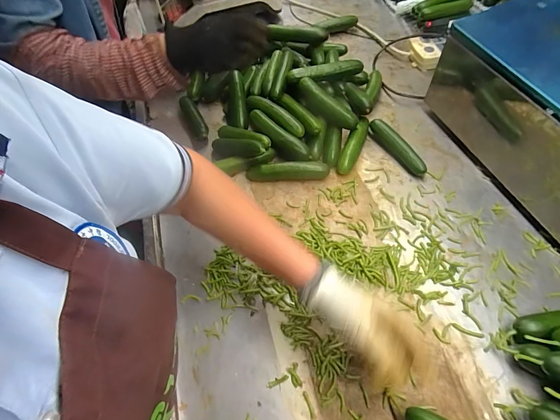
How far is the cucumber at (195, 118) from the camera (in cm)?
66.8
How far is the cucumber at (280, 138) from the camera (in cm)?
59.1
